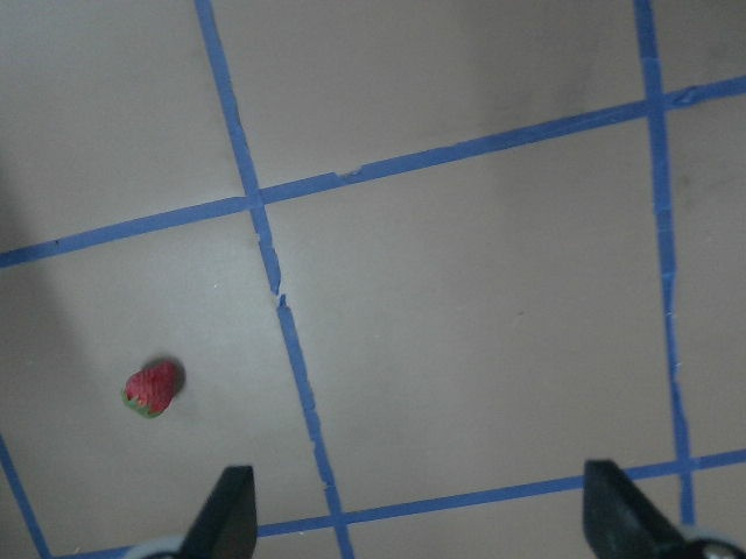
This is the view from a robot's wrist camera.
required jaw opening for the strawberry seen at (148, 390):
2.9 centimeters
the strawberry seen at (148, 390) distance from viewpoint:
35.2 centimeters
